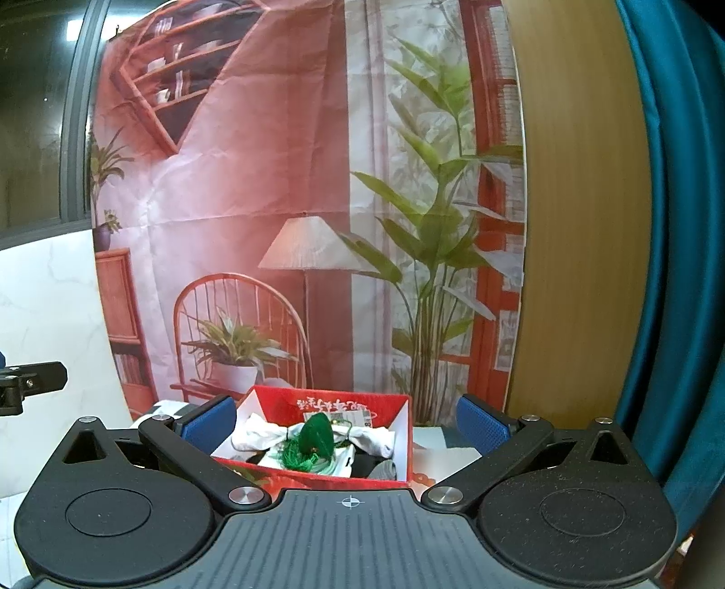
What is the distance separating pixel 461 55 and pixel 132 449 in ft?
2.99

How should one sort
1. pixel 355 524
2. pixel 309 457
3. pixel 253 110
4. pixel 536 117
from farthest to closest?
pixel 253 110 → pixel 536 117 → pixel 309 457 → pixel 355 524

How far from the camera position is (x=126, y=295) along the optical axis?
3.043ft

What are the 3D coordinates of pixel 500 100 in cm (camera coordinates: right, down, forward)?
(36.1, -51.1, 62.3)

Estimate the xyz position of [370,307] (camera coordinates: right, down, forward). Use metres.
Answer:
(0.053, -0.019, 0.826)

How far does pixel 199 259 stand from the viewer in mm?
857

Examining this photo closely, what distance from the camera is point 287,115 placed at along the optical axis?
718 mm

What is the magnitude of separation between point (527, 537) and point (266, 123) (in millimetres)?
895

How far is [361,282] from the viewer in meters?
0.81

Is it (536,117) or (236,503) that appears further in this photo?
(536,117)

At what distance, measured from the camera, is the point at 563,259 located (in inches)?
25.96

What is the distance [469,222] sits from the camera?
2.369 ft

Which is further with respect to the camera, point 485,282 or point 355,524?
point 485,282

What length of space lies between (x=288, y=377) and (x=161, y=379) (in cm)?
46.6

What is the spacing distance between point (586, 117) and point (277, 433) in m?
0.95

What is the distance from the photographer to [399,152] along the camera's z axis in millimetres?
706

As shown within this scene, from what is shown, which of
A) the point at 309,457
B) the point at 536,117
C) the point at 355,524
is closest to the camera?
the point at 355,524

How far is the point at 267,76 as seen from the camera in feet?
2.27

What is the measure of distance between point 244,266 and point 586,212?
855 mm

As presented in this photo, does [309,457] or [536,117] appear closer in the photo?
[309,457]

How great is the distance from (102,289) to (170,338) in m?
0.34

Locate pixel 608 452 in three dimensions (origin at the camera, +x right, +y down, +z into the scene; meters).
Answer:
(0.070, 0.037, 0.065)

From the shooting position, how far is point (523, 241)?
2.300 feet
